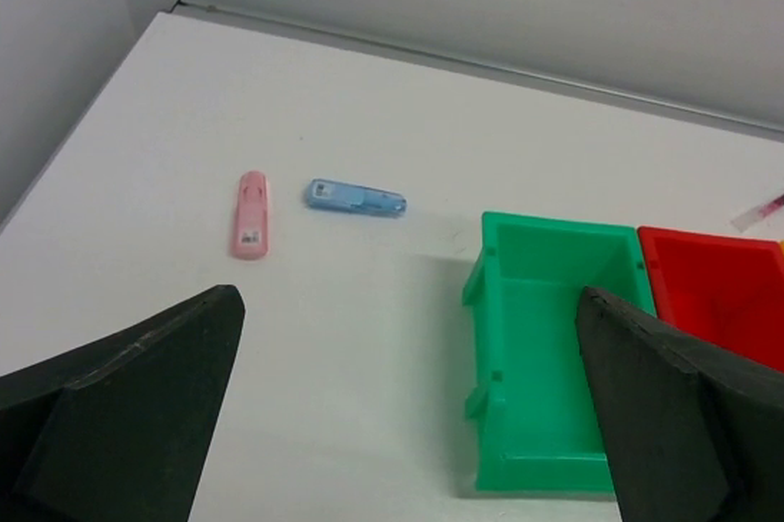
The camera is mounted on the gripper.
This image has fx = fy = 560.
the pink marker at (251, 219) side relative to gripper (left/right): Left.
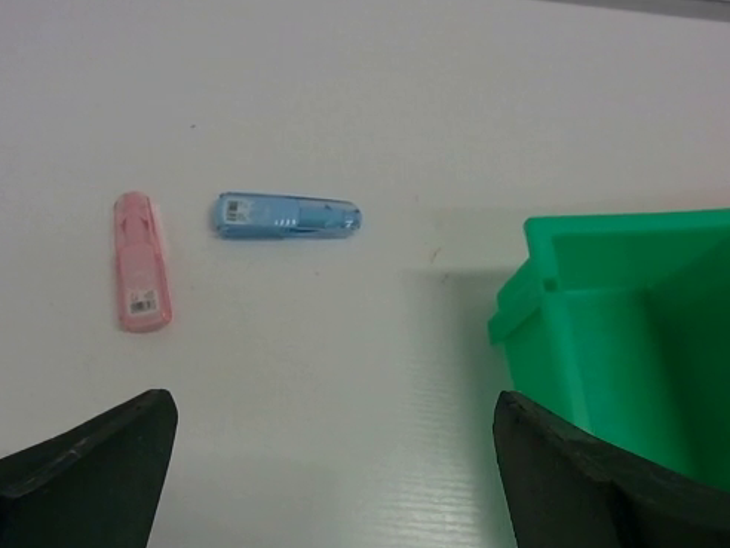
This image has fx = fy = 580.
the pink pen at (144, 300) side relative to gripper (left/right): Left.
